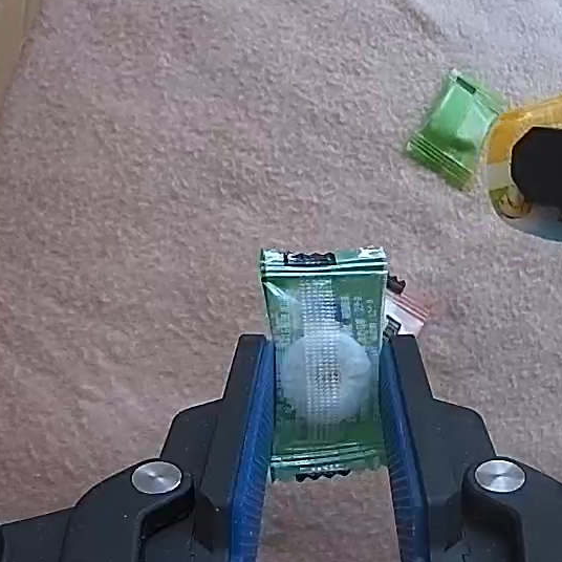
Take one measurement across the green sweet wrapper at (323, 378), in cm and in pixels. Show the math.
Physical size ~ 4.4 cm
Endpoints: (322, 253), (325, 475)
Size in pixels = sqrt((325 - 322)**2 + (475 - 253)**2) = 222 px
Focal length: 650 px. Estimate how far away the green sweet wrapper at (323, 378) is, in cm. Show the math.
Depth = focal length * physical size / size in pixels = 650 * 4.4 / 222 = 12.9 cm
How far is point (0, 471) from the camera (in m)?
0.14
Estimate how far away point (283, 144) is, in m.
0.20
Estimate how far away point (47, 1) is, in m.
0.20
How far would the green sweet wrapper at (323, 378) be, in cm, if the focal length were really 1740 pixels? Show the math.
Depth = focal length * physical size / size in pixels = 1740 * 4.4 / 222 = 34.5 cm
